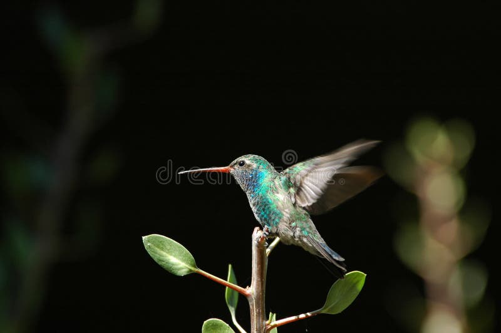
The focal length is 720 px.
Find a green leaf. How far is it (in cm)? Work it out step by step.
Pixel: (170, 255)
Edge pixels: (143, 236), (195, 271)
Apparent size = sqrt((195 - 143)^2 + (271 - 236)^2) = 63 px
Actual size: about 1.9 cm
Depth = focal length * actual size / apparent size = 720 * 1.9 / 63 = 21.7 cm
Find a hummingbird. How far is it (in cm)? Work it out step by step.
Pixel: (301, 193)
Edge pixels: (181, 172), (380, 176)
Apparent size = sqrt((380 - 181)^2 + (176 - 172)^2) = 199 px
Actual size: about 8.2 cm
Depth = focal length * actual size / apparent size = 720 * 8.2 / 199 = 29.7 cm
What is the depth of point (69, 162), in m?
0.339
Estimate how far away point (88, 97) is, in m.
0.345
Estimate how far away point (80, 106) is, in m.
0.344
